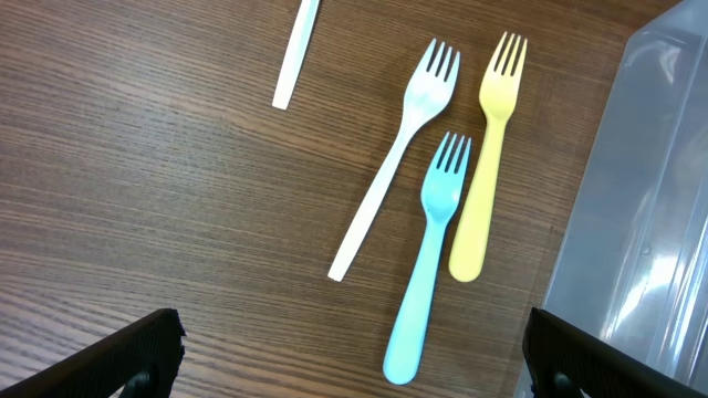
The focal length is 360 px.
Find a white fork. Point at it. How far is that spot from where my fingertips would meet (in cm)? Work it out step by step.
Where the fingertips would meet: pixel (350, 326), depth: about 9.5 cm
White fork: pixel (431, 84), depth: about 22.0 cm
Ahead = object depth - fingertip depth = 22.0 - 9.5 = 12.5 cm
Right of the fingertips: about 4.9 cm
Down from the fingertips: about -10.4 cm
Straight-line distance = sqrt(ahead^2 + right^2 + down^2) = sqrt(12.5^2 + 4.9^2 + (-10.4)^2) = 17.0 cm
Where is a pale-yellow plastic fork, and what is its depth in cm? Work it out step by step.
Location: (502, 76)
Edge pixels: (461, 281), (510, 34)
Size in the image = sqrt((510 - 461)^2 + (281 - 34)^2) = 252 px
Real size: about 16.7 cm
Depth = focal length * real size / size in the image = 360 * 16.7 / 252 = 23.9 cm
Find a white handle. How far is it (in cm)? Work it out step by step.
Location: (372, 200)
Edge pixels: (333, 279), (406, 133)
Size in the image = sqrt((406 - 333)^2 + (279 - 133)^2) = 163 px
Real size: about 10.2 cm
Depth = focal length * real size / size in the image = 360 * 10.2 / 163 = 22.5 cm
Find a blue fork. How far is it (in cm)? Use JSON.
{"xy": [444, 182], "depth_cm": 22.8}
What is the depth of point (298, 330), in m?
0.220
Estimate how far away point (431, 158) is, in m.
0.232
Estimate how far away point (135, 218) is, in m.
0.210
